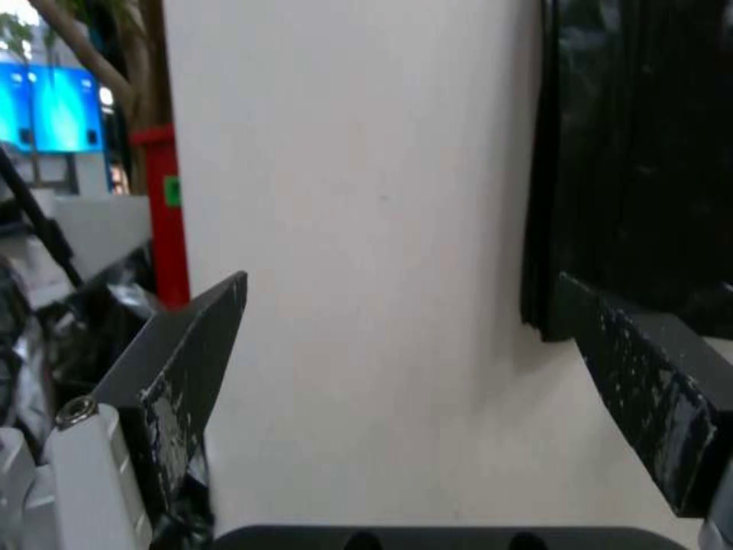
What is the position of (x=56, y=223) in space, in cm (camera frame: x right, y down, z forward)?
(-59.6, -7.9, 70.5)

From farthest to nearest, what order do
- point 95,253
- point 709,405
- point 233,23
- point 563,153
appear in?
point 95,253 > point 233,23 > point 563,153 > point 709,405

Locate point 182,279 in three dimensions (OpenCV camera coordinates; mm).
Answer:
(-329, 2, 662)

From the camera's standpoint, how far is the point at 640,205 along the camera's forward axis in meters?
0.370

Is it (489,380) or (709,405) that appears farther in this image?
(489,380)

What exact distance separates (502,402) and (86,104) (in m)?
3.629

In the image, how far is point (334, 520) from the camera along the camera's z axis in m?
0.541

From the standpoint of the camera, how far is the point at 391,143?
0.441 metres

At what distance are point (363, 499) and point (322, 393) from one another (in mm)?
131

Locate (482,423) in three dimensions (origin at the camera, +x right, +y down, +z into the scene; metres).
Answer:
(0.148, 0.140, 0.480)

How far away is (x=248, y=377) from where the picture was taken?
530 millimetres

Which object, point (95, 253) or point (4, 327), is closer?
point (4, 327)

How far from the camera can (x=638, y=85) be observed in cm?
35.0

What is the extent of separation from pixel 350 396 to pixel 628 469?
0.351 meters

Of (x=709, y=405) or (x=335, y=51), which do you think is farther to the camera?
(x=335, y=51)

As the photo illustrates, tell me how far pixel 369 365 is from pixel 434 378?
0.086 metres

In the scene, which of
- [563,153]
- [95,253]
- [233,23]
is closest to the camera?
[563,153]

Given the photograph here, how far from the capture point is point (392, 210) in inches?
17.89

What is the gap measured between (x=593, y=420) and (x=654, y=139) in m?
0.251

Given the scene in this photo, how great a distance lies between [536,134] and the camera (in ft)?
1.210

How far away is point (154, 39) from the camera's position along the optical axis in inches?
34.10

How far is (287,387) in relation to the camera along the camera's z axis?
0.521 meters

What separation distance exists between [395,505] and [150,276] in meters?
0.526
